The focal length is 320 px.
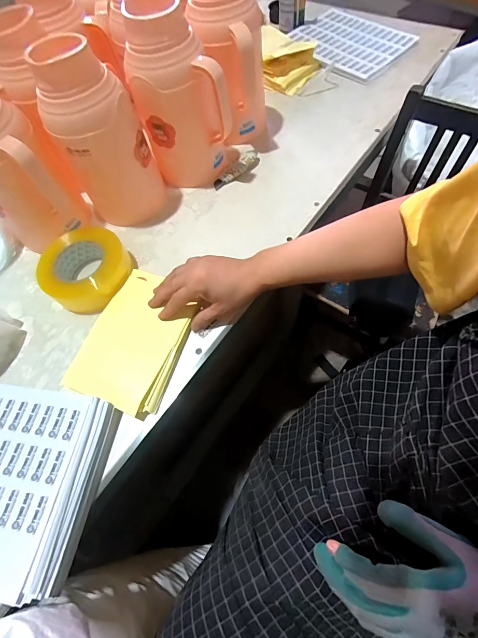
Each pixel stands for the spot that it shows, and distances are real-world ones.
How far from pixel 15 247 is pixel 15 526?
18.04 inches

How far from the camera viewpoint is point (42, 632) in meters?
0.29

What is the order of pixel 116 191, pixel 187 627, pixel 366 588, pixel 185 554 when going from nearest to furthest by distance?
1. pixel 366 588
2. pixel 187 627
3. pixel 116 191
4. pixel 185 554

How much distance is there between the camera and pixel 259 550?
376mm

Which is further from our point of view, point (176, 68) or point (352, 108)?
point (352, 108)

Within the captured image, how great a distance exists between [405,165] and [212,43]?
50.7 centimetres

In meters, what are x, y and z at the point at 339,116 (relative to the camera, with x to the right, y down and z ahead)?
(0.216, -0.434, 0.687)

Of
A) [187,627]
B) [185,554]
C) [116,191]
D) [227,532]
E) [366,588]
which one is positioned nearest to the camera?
[366,588]

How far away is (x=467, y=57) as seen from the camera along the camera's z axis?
0.75 metres

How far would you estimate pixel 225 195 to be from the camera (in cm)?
60.8

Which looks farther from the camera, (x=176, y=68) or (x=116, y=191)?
(x=116, y=191)

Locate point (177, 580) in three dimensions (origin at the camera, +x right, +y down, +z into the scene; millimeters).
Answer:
(-102, 434, 531)

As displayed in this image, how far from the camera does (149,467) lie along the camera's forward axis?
73.4 centimetres

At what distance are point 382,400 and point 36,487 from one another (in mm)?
425

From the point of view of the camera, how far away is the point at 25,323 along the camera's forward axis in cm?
52.1

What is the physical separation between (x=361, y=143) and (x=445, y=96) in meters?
0.32

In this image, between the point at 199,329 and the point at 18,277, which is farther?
the point at 18,277

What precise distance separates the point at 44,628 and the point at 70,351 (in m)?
0.32

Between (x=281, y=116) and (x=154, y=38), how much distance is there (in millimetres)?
354

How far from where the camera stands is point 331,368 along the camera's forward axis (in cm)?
92.8

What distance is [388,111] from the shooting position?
675 mm

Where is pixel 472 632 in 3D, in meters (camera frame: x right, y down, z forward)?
(0.178, 0.239, 0.244)

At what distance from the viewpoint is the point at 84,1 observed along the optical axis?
2.041 ft
